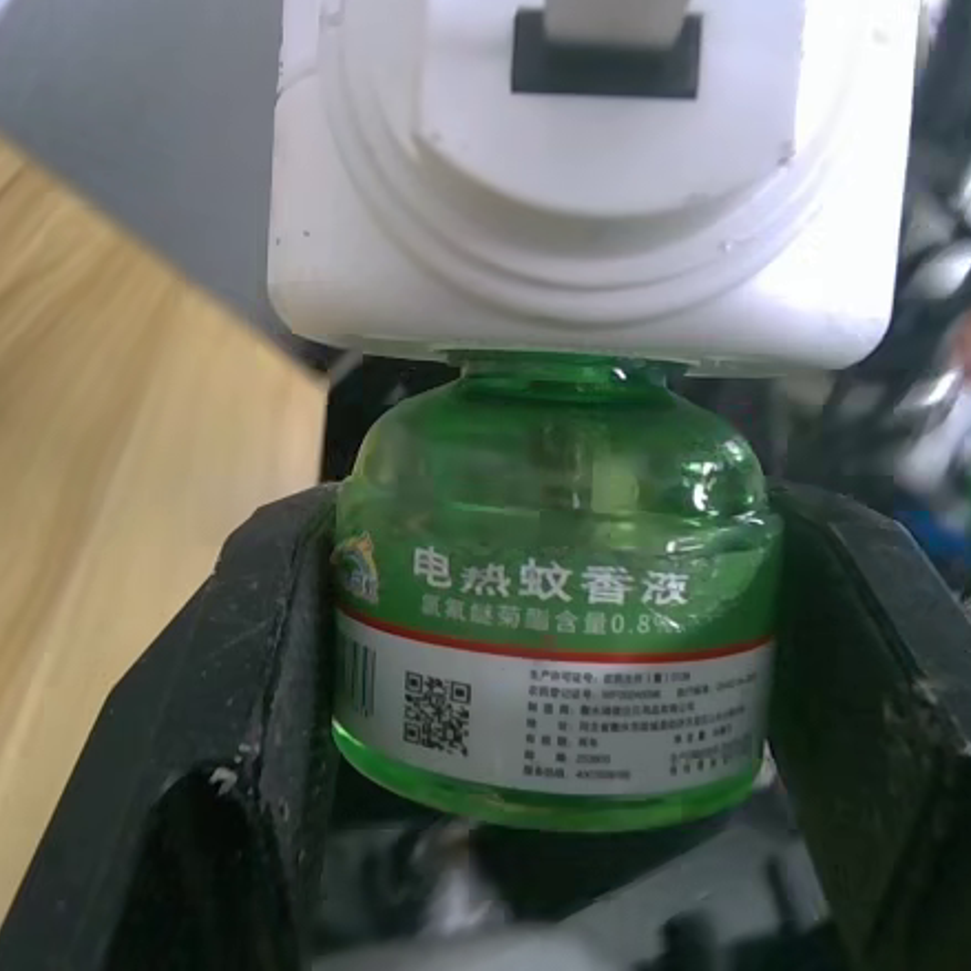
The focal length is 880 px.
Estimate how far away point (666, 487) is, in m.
0.073
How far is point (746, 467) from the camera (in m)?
0.079
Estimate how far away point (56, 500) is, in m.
0.330
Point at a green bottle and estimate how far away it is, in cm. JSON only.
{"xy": [560, 529], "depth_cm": 7.1}
